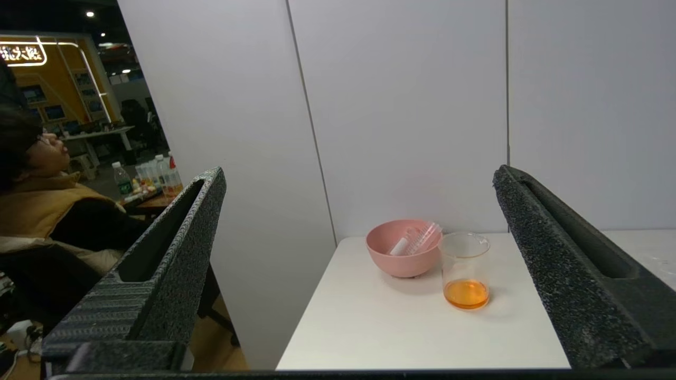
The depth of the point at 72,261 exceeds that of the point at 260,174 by 19 cm.
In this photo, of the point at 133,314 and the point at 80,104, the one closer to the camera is the point at 133,314.
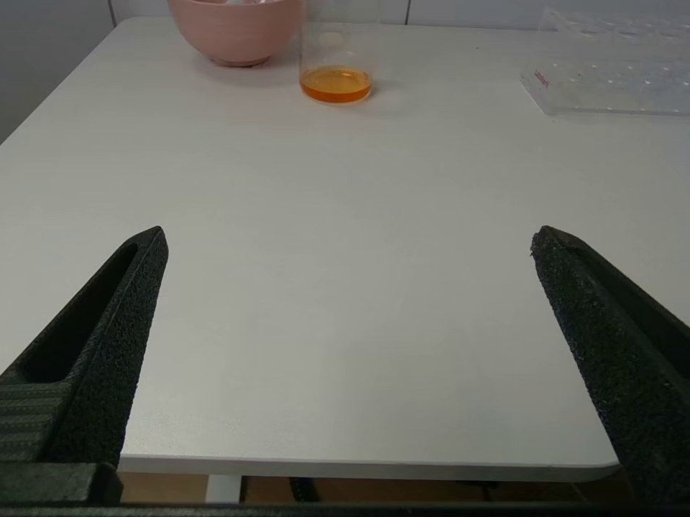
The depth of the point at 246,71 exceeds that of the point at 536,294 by 20 cm.
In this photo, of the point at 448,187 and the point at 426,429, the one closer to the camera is the point at 426,429.
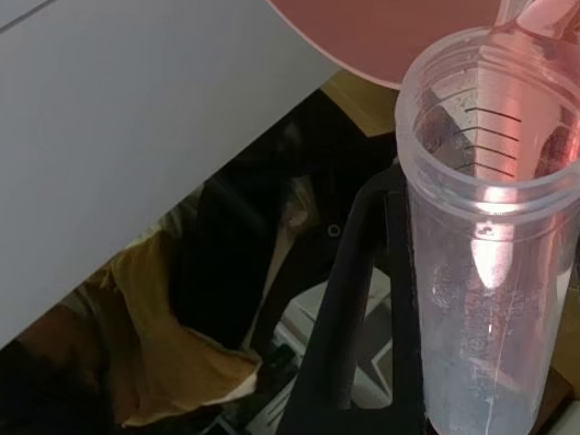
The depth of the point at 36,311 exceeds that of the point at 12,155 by 23 cm.
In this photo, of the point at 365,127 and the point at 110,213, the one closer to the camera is the point at 110,213.
